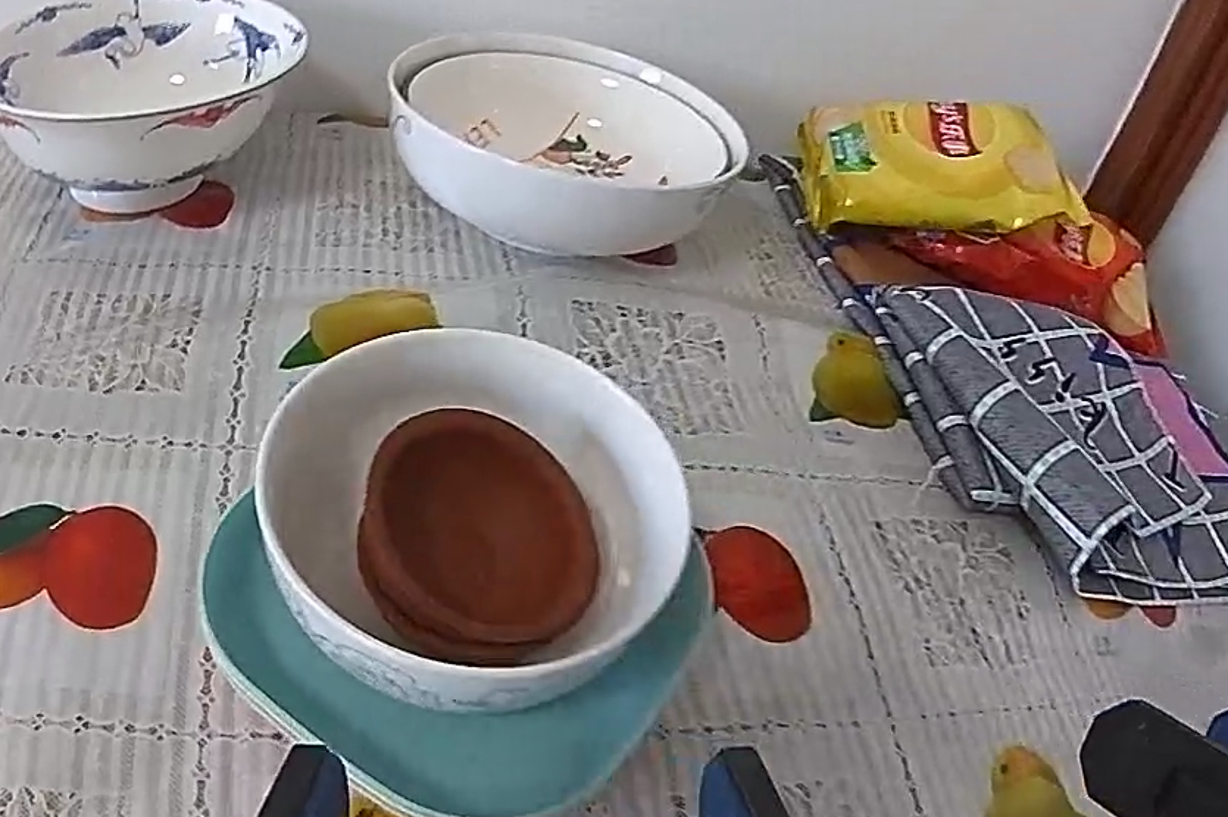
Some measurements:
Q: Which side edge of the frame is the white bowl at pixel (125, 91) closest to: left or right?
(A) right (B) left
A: B
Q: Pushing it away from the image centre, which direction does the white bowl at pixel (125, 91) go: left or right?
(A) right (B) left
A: B
